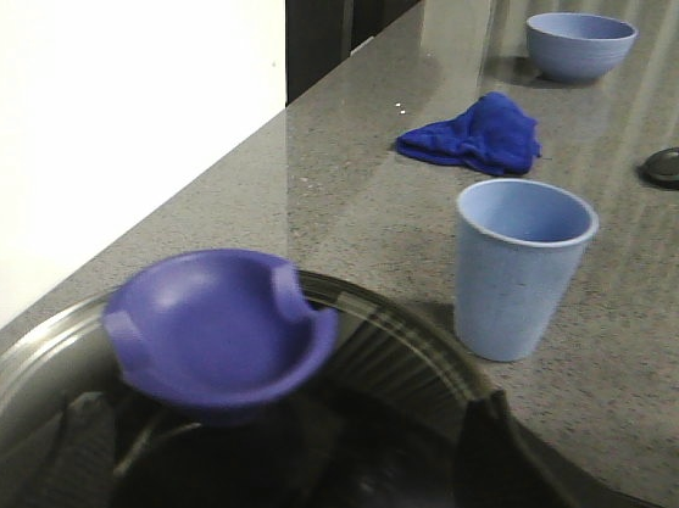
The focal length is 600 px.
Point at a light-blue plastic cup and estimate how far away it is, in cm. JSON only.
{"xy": [515, 277], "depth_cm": 36.8}
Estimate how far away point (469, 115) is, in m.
0.682
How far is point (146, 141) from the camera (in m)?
0.537
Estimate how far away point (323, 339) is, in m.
0.162
